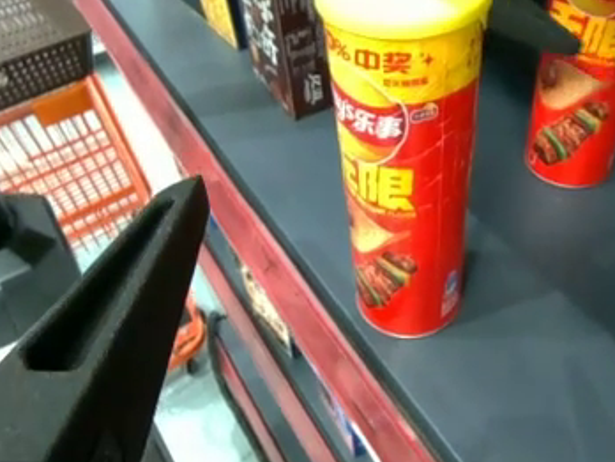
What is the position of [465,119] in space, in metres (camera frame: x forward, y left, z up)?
(0.234, -0.066, 0.046)

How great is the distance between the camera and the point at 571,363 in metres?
0.319

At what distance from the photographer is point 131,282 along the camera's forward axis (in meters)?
0.096

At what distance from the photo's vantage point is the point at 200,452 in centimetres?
127.3

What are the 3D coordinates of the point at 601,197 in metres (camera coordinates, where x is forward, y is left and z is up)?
(0.402, -0.218, 0.025)

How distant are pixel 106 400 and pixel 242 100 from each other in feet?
1.561

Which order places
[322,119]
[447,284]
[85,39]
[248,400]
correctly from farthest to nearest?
[248,400], [85,39], [322,119], [447,284]

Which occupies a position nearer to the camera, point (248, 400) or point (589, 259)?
point (589, 259)

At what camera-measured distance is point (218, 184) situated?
477mm

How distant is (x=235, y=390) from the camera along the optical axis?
1223 millimetres

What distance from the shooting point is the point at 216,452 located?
1.262 metres

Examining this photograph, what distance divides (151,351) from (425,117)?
15.8 cm

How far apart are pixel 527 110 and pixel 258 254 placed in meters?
0.259

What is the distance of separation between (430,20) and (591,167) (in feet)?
0.852

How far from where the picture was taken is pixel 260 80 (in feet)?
1.819

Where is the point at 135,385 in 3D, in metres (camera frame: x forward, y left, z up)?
(0.093, 0.025, -0.023)

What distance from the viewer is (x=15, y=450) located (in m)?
0.072

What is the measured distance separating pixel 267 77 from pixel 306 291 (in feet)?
0.734

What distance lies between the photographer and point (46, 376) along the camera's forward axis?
81 mm

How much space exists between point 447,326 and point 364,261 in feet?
0.258

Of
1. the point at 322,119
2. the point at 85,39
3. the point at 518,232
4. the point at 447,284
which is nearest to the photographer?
the point at 447,284

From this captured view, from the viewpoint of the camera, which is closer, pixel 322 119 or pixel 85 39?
pixel 322 119

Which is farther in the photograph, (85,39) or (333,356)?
(85,39)
